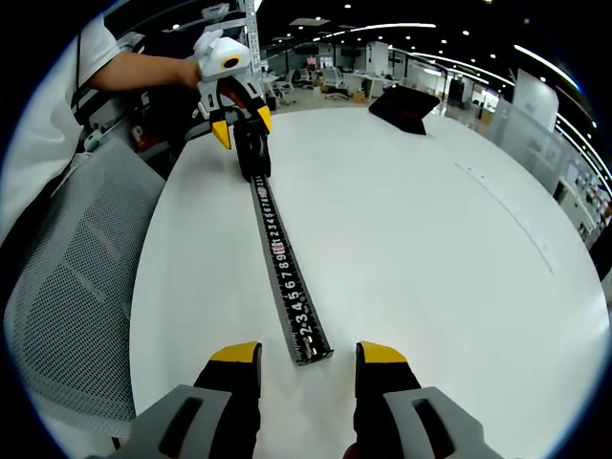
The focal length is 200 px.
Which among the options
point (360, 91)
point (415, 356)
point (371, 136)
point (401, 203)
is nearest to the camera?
point (415, 356)

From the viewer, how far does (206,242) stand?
7.98 inches

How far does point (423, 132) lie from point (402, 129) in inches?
2.41

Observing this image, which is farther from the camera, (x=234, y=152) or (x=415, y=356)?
(x=234, y=152)

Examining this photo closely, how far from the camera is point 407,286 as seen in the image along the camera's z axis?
15.9 cm

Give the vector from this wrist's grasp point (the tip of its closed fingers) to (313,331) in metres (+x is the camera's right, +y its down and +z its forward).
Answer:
(-0.001, 0.000, 0.006)

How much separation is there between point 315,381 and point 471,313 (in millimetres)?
151

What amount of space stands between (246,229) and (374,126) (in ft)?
1.303

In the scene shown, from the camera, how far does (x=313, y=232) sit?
0.203 metres

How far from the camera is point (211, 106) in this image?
236mm

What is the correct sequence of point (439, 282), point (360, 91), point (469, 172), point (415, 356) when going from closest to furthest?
point (415, 356), point (439, 282), point (469, 172), point (360, 91)

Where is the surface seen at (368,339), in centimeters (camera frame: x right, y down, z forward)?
(4.5, 7.3, 13.5)

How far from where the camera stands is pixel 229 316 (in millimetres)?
151

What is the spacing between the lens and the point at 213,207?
23.9 cm

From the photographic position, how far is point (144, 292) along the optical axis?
164 mm

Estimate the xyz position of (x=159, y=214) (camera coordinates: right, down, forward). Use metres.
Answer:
(-0.235, -0.044, 0.252)

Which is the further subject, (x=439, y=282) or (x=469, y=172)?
(x=469, y=172)

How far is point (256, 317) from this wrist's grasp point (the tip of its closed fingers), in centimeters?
5.3

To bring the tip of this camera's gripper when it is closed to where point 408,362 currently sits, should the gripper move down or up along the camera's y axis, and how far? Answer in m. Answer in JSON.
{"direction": "down", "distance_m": 0.029}

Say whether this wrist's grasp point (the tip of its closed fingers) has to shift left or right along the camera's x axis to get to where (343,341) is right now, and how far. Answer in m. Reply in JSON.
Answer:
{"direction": "right", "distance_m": 0.022}

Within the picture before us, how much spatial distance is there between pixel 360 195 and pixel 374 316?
147 millimetres

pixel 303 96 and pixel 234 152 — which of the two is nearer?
pixel 234 152

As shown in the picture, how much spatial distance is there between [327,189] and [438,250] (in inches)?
5.87

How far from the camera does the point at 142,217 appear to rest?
10.09 inches

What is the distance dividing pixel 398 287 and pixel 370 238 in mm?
57

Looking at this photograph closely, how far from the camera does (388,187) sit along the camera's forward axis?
9.60 inches

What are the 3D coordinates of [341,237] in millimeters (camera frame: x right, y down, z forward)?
(32, -5, 197)
